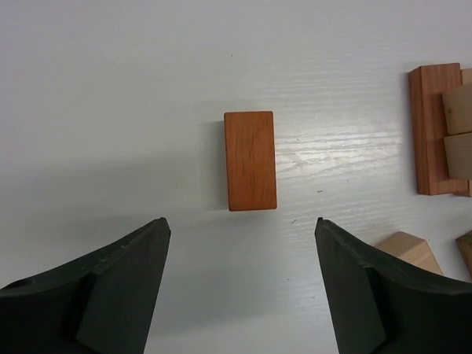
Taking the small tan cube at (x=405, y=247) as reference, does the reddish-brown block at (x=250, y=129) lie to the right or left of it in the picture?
left
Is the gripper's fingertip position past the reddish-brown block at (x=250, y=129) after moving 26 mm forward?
nope
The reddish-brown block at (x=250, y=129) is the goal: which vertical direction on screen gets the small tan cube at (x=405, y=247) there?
up
